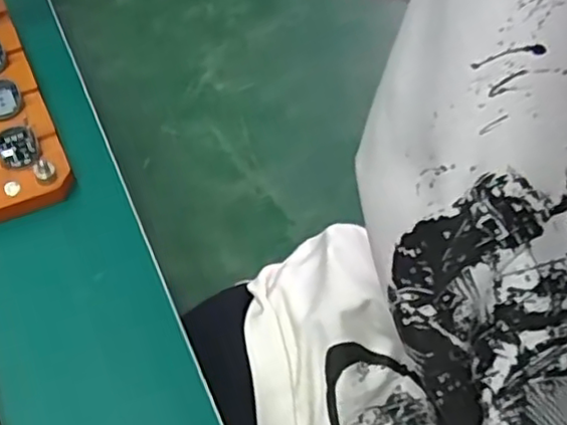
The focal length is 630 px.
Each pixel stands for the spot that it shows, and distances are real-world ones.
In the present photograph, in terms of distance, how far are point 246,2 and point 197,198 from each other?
1.898 feet

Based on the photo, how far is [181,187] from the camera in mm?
1208

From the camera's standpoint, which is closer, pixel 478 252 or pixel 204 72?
pixel 478 252

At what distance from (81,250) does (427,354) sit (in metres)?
0.19

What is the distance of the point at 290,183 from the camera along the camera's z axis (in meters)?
1.25

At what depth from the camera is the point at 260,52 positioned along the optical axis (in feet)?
4.73

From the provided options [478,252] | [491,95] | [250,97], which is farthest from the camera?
[250,97]

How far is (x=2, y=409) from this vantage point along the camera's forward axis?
27.9cm

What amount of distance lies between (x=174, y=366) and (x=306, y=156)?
0.97m

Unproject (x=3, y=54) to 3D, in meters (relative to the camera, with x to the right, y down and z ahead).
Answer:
(-0.183, -0.105, 0.384)

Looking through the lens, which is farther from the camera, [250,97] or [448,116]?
[250,97]

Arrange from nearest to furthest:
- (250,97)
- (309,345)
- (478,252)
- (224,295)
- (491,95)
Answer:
(491,95)
(478,252)
(309,345)
(224,295)
(250,97)

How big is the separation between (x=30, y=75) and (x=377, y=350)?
0.951 ft

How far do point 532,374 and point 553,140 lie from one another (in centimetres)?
11.1

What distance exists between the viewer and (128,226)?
34.5cm

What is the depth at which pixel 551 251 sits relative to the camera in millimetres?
322

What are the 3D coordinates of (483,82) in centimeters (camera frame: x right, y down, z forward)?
(8.1, -5.6, 29.3)

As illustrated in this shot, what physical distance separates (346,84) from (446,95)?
1.07m

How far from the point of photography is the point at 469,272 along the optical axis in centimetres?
35.2

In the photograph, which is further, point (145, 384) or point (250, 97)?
point (250, 97)

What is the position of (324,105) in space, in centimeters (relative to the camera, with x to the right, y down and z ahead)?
(7.5, -21.9, 133.8)

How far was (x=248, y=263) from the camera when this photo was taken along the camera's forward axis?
118.2 centimetres

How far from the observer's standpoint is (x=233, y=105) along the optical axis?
4.422ft
